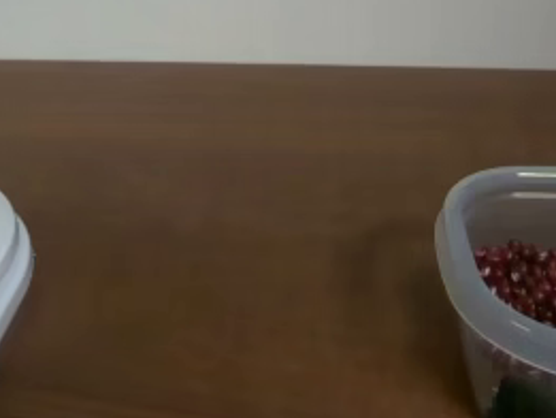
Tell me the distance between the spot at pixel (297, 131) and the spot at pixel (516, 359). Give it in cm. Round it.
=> Looks like 29 cm.
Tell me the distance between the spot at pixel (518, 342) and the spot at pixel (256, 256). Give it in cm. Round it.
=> Looks like 17 cm.
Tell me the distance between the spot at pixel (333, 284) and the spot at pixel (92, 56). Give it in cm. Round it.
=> Looks like 37 cm.
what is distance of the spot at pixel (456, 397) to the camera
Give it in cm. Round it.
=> About 32 cm from the camera.
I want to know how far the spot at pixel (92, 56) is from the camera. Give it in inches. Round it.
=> That's 25 in.
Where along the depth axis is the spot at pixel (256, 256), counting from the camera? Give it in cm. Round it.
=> The depth is 40 cm.
